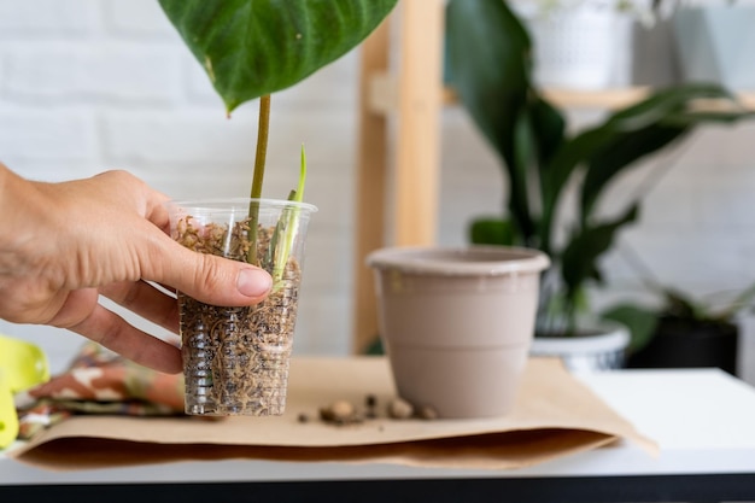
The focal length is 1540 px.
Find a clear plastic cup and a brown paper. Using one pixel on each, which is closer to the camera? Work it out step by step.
Clear plastic cup: at (241, 334), depth ~ 79.9 cm
Brown paper: at (378, 439), depth ~ 96.2 cm
Comparison: 79.9 < 96.2
Answer: clear plastic cup
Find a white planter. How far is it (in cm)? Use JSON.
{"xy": [587, 347], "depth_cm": 146.3}
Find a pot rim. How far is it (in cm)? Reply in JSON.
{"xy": [460, 259], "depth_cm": 112.5}
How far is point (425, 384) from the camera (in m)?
1.05
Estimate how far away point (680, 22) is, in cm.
168.4
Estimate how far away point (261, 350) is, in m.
0.80
